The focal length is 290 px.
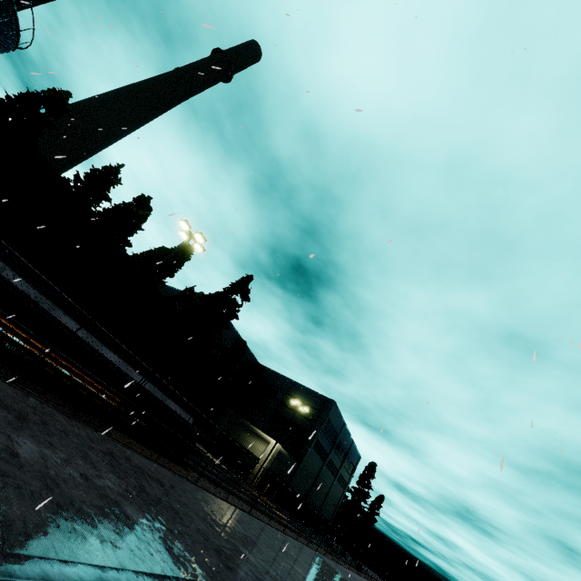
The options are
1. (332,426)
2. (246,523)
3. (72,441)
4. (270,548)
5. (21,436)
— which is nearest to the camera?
(21,436)

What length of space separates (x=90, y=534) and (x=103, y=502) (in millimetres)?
1150

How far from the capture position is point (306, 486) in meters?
42.2

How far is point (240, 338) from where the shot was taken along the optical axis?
48.0m

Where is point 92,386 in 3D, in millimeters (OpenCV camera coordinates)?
(-9106, 4397, 13336)

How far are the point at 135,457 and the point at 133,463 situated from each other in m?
0.71

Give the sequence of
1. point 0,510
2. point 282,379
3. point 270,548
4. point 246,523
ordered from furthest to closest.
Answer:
point 282,379 → point 246,523 → point 270,548 → point 0,510

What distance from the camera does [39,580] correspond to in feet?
8.24

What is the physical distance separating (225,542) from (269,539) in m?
6.28

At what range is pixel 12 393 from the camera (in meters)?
5.95

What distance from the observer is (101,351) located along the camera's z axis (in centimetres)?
904

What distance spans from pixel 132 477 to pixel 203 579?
9.64 ft

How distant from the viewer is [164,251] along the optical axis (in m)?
33.2

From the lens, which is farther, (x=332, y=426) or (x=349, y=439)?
(x=349, y=439)

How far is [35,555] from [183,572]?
2684mm

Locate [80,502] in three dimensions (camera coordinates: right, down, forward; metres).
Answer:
(-3.00, 3.03, 4.15)

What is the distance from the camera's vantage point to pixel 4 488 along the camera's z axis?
3258 mm

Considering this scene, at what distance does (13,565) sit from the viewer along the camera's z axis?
246 cm

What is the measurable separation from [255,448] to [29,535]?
35.3 meters

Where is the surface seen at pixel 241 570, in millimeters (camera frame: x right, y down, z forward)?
(-1087, 6266, 6500)

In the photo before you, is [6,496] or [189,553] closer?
[6,496]

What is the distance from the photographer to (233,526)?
31.6 ft

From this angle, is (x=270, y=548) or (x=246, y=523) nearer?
(x=270, y=548)
